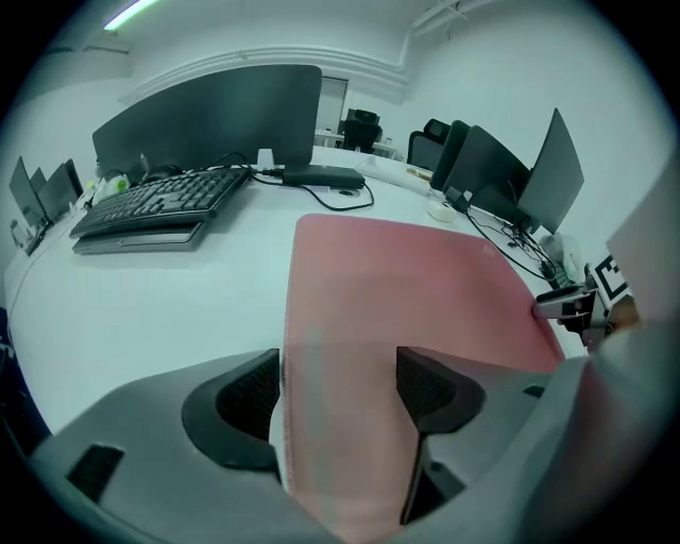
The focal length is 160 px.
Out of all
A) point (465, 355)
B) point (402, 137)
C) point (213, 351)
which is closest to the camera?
point (213, 351)

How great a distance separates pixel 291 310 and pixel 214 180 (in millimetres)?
218

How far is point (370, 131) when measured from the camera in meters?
1.754

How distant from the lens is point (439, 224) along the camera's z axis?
0.983 feet

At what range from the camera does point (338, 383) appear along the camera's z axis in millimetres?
95

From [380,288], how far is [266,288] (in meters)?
0.109

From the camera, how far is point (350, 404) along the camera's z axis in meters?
0.087

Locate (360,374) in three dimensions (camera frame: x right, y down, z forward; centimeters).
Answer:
(1.3, 7.2, 10.1)

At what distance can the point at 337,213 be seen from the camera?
0.248 meters

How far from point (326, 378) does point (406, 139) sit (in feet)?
10.268

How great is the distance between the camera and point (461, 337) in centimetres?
12.8

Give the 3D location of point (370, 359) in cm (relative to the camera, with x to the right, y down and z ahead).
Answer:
(2.1, 6.5, 10.8)

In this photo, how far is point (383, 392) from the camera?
0.308 ft

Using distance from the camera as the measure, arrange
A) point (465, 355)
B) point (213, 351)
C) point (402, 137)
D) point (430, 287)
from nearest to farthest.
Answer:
point (213, 351), point (465, 355), point (430, 287), point (402, 137)

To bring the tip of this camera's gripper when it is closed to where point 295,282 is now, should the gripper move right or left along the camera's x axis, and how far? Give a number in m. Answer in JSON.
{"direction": "left", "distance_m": 0.050}

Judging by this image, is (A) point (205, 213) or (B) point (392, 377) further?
(A) point (205, 213)

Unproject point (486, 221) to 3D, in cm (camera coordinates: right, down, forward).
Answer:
(48.9, -17.0, 42.5)

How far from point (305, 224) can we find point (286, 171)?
17.8 cm

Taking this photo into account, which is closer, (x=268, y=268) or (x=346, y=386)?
(x=346, y=386)

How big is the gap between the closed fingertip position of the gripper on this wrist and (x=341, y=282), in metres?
0.061

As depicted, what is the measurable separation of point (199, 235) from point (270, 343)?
0.174m

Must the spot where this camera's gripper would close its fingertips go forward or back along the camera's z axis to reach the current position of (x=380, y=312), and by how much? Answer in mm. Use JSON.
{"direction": "forward", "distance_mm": 26}

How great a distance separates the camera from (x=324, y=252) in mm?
177

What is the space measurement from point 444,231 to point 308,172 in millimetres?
297

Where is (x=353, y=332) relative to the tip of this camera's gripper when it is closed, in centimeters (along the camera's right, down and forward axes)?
(0.1, -0.6, 1.1)

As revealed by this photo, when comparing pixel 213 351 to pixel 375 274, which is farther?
pixel 375 274

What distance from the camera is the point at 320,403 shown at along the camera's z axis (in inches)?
3.37
